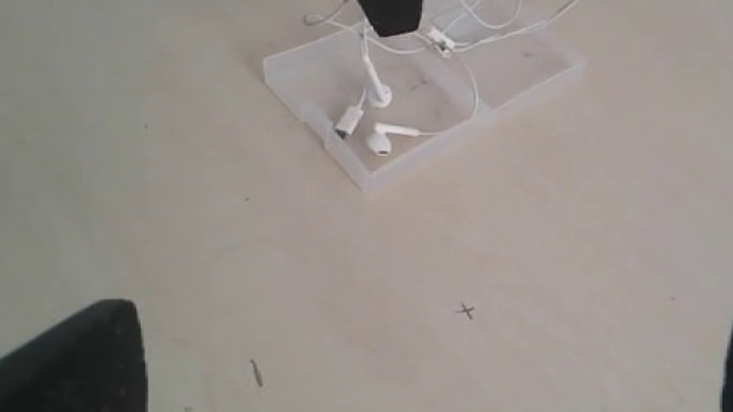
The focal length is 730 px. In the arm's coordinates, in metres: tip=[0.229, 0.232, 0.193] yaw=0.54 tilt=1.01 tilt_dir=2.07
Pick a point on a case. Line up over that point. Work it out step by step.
Case: pixel (535, 79)
Spot straight below the gripper: below the image
Offset right in the image ≈ 0.097 m
Offset up in the image ≈ 0.310 m
Image right, in the arm's axes = (cos(yaw), sin(yaw)) = (cos(0.54), sin(0.54)) = (0.858, 0.514)
Image up, in the arm's axes = (-sin(yaw), cos(yaw)) = (-0.514, 0.858)
Move = offset right * image right + offset up * image up = 0.097 * (0.858, 0.514) + 0.310 * (-0.514, 0.858) = (-0.076, 0.316) m
New position = tip + move = (0.229, 0.232) + (-0.076, 0.316) = (0.153, 0.548) m
Distance to move = sqrt((-0.076)^2 + 0.316^2) = 0.325 m
Lined up before the move (within 0.02 m)? 0.325 >= 0.02, so no
